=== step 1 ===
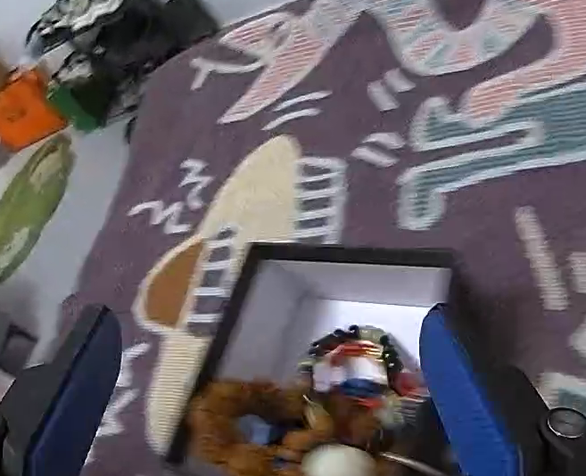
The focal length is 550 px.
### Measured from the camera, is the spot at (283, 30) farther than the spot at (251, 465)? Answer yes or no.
yes

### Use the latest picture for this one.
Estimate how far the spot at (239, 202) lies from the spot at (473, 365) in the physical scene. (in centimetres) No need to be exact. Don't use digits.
twenty-nine centimetres

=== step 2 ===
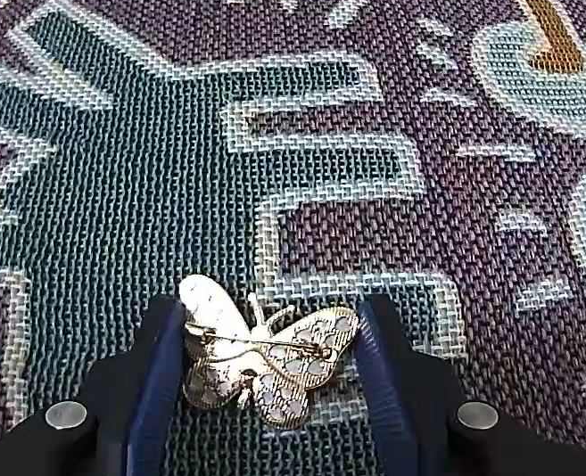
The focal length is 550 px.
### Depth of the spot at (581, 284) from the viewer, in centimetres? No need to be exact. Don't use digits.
fourteen centimetres

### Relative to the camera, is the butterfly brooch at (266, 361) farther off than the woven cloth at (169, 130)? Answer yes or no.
no

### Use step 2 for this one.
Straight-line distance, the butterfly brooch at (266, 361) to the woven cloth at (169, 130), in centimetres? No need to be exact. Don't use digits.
seven centimetres

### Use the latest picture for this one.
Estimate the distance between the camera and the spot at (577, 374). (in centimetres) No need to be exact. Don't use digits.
twelve centimetres

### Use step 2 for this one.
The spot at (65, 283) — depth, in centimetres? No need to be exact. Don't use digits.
thirteen centimetres

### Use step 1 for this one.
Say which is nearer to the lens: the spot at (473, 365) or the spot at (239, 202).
the spot at (473, 365)

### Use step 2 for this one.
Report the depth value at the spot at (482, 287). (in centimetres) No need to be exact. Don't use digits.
fourteen centimetres

